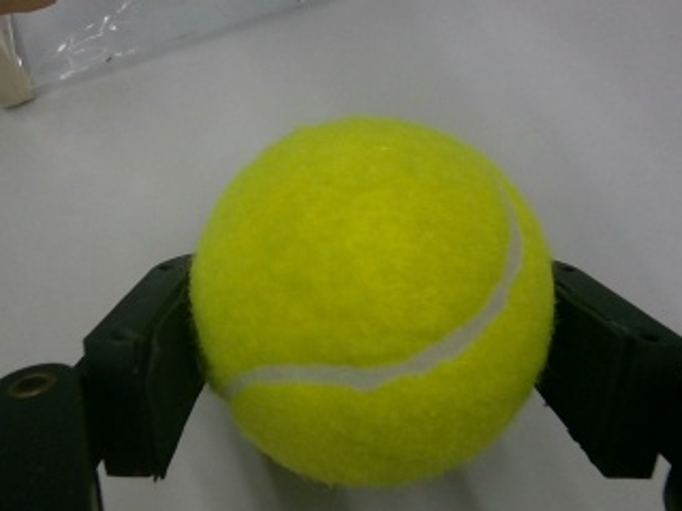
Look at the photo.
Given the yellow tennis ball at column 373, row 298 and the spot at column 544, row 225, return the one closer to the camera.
yellow tennis ball at column 373, row 298
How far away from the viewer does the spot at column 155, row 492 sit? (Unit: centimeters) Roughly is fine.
11
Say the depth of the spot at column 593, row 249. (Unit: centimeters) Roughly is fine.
13
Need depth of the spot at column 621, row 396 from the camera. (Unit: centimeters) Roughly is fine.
7
